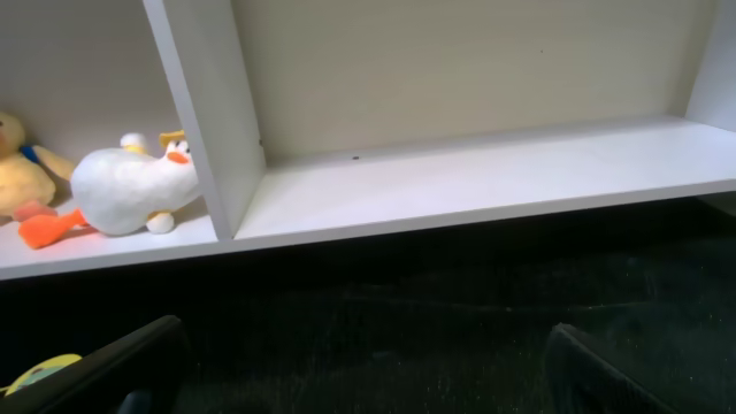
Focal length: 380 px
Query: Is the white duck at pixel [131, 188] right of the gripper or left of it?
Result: Confirmed: left.
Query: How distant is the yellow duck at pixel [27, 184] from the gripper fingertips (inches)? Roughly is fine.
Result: Around 18 in, I'd say.
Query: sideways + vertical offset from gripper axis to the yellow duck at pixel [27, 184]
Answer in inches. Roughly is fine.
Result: It's 14 in to the left and 3 in down.
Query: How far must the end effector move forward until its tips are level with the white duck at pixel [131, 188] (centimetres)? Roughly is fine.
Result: Looks like 21 cm.
